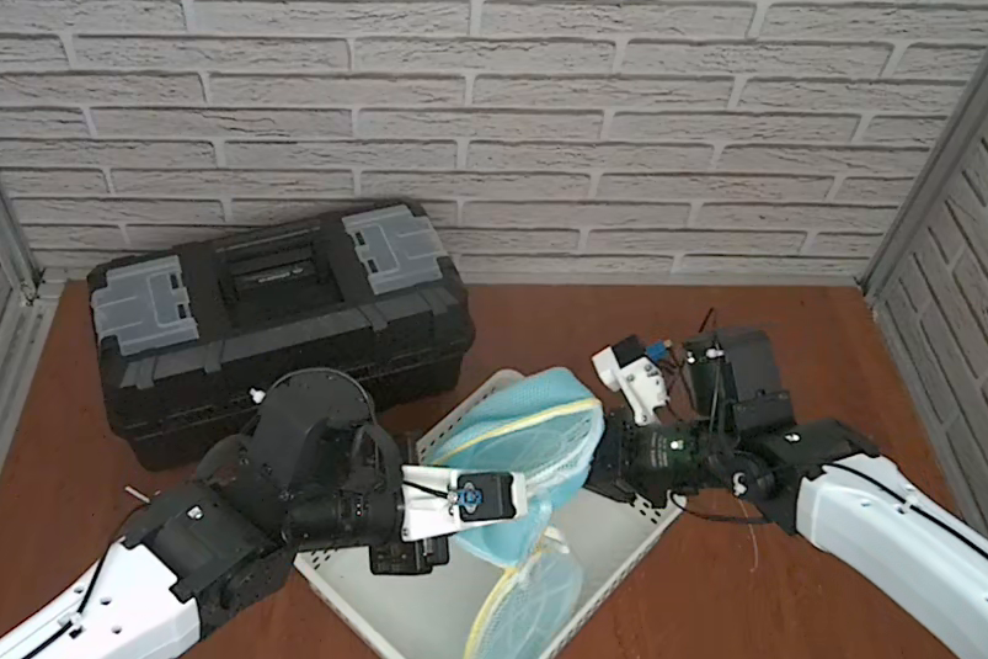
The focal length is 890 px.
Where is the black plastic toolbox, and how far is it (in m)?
(186, 346), 0.930 m
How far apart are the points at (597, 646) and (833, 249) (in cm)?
67.6
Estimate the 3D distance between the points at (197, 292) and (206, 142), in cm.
23.7
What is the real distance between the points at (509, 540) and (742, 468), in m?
0.20
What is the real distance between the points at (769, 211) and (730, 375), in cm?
60.0
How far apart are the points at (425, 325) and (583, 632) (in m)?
0.36
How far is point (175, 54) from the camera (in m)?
1.01
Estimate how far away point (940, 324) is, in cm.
112.5
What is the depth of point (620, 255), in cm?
123.9
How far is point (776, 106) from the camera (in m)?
1.06
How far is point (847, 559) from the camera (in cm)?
58.4
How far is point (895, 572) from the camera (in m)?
0.54
